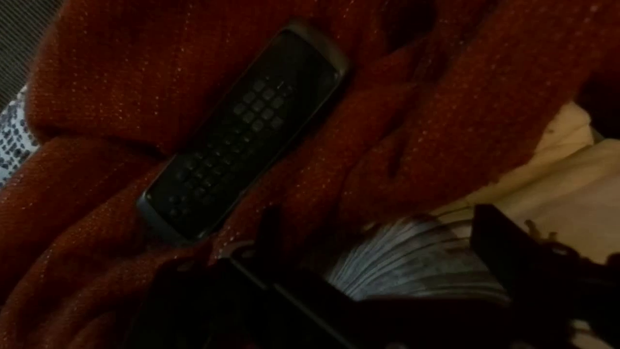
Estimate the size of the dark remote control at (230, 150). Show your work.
True size ≈ 15.3 cm
Edge pixels: (160, 235), (326, 38)
Apparent size = √((326 − 160)² + (235 − 38)²) = 258 px
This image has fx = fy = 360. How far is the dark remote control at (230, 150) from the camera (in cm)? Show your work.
Distance = focal length × true size / apparent size = 360 × 15.3 / 258 = 21.3 cm
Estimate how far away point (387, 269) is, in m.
0.176
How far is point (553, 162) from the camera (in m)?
0.196
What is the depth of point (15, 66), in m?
0.393
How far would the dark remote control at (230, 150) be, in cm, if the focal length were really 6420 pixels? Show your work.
Distance = focal length × true size / apparent size = 6420 × 15.3 / 258 = 380.7 cm
